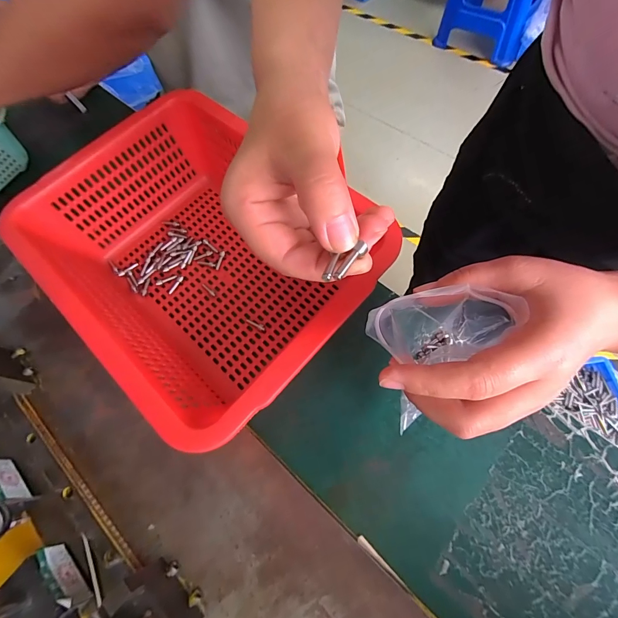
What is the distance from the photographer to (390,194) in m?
1.26

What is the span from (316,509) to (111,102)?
598mm

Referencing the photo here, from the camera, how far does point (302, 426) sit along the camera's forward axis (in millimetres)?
327

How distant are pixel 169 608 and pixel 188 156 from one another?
405 millimetres

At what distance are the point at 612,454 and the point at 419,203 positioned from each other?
108.8 centimetres

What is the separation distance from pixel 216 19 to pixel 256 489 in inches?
21.83

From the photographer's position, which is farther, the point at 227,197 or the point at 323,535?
the point at 323,535

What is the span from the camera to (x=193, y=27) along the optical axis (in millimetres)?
438

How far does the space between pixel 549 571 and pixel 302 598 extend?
0.598 feet

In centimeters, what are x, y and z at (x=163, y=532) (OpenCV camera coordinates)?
(-11.2, 17.1, 27.7)

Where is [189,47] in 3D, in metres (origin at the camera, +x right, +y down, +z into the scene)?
(-0.164, -0.360, 0.462)

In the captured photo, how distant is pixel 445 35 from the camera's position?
1.45 meters

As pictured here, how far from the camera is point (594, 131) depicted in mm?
286

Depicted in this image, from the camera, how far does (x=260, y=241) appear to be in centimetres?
16.3

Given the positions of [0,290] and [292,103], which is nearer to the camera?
[292,103]

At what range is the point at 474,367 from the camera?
5.86 inches

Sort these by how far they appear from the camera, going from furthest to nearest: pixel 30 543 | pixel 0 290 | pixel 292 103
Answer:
pixel 0 290
pixel 30 543
pixel 292 103

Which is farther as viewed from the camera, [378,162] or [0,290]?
[378,162]

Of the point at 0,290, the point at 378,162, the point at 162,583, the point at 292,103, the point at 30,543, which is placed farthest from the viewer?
the point at 378,162

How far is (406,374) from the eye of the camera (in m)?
0.16

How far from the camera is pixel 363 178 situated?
4.206 feet

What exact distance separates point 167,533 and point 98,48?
44.1 centimetres

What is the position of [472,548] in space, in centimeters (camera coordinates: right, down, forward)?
(12.6, 18.3, 26.7)
